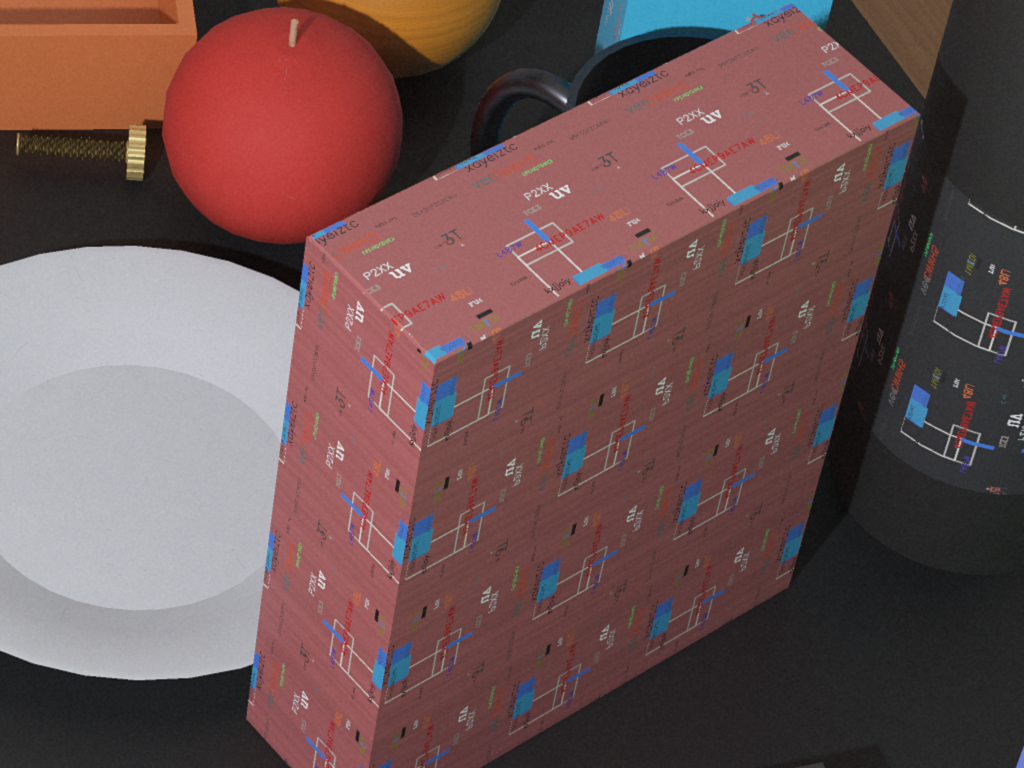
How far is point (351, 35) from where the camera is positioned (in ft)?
4.31

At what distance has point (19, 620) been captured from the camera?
3.928 feet

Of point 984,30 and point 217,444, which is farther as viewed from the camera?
point 217,444

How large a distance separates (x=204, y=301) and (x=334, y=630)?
7.96 inches

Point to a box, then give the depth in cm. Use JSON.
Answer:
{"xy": [569, 401], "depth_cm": 108.2}

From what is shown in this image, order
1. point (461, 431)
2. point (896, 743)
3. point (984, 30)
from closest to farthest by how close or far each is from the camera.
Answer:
point (461, 431) < point (984, 30) < point (896, 743)

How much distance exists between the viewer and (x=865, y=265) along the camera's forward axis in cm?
114.9

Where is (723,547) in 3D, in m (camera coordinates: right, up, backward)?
(0.065, -0.051, -1.210)

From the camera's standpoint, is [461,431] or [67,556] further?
[67,556]

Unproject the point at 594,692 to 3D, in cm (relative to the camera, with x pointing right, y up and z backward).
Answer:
(2.6, -9.6, -121.7)

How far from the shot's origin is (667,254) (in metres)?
1.06

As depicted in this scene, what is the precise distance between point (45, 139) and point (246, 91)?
92 mm

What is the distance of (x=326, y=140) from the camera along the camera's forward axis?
128.9 cm

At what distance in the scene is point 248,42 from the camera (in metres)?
1.30

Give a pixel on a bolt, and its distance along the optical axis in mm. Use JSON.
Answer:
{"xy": [92, 149], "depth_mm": 1343}

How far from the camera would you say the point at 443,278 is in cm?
104.0

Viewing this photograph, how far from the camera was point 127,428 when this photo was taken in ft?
4.16

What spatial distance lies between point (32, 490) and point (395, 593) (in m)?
0.20
